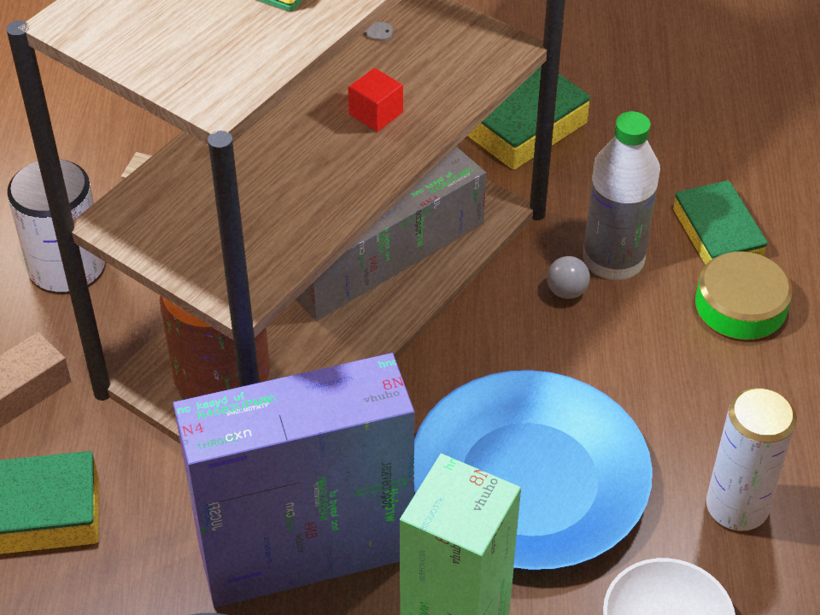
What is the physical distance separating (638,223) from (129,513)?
524mm

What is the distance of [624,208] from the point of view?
146.2 cm

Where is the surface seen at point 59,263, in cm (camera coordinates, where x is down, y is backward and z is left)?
(-4.0, -148.8, 32.2)

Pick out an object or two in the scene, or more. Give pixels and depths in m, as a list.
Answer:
- key (379, 32): 1.434 m
- cube (376, 99): 1.333 m

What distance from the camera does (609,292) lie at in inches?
60.03

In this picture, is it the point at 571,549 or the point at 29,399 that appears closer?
the point at 571,549

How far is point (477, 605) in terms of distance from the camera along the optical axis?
115.0 centimetres

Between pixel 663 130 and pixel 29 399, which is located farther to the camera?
pixel 663 130

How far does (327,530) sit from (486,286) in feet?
1.163

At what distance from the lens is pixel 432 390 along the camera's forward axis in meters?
1.449

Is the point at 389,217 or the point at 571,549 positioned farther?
the point at 389,217

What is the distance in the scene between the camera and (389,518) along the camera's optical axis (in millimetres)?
1279

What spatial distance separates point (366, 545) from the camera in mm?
1299

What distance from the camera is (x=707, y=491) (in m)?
1.379

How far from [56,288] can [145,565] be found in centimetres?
31.5

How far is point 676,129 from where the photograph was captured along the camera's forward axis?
1.670m

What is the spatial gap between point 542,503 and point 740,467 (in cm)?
17.5

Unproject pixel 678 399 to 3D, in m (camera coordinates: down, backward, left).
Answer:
(0.082, -1.443, -0.239)
